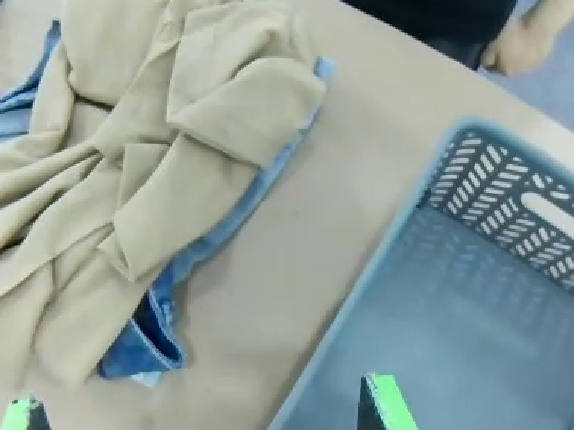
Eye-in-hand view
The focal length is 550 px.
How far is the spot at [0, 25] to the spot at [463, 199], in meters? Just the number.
0.464

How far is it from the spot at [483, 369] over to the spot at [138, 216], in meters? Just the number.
0.273

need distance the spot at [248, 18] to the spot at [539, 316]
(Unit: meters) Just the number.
0.311

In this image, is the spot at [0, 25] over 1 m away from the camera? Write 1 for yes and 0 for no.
0

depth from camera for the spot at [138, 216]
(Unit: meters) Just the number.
0.296

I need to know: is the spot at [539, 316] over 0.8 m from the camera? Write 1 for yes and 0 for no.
0

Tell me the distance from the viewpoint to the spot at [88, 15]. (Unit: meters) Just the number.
0.327

